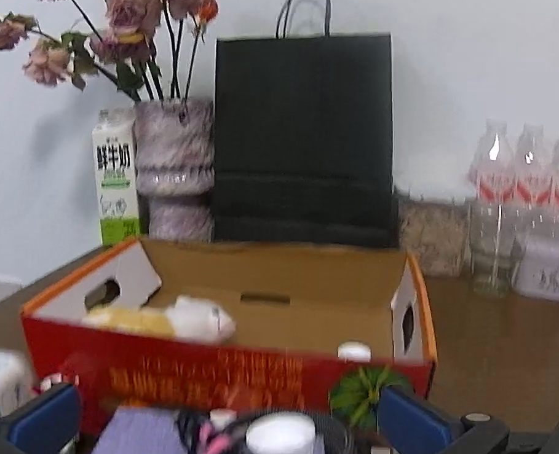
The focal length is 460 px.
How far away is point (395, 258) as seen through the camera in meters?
0.494

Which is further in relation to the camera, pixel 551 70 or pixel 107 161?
pixel 107 161

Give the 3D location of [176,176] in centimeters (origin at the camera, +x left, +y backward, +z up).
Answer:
(15.2, -67.1, 7.8)

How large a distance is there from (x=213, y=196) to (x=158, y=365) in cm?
38.3

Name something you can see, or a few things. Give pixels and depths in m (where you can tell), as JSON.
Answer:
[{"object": "red cardboard box", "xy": [219, 378], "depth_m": 0.309}, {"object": "small white cap", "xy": [355, 352]}, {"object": "white round lid", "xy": [282, 440], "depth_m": 0.243}]

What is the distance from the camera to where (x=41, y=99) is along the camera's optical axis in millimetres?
844

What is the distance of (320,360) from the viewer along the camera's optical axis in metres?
0.289

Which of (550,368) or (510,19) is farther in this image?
(510,19)

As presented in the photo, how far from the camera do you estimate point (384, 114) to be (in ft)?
1.878

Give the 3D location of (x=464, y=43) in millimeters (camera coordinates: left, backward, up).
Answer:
(-288, -627, 287)

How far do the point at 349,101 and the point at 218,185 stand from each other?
22.6 centimetres

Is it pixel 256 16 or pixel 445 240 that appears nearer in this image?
pixel 445 240

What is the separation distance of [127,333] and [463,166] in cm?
56.8

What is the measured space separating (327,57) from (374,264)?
28.5 cm

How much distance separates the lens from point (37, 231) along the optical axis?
3.057 ft

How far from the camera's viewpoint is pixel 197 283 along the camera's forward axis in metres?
0.550

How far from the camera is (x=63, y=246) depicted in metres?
0.920

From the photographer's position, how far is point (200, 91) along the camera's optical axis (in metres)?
0.759
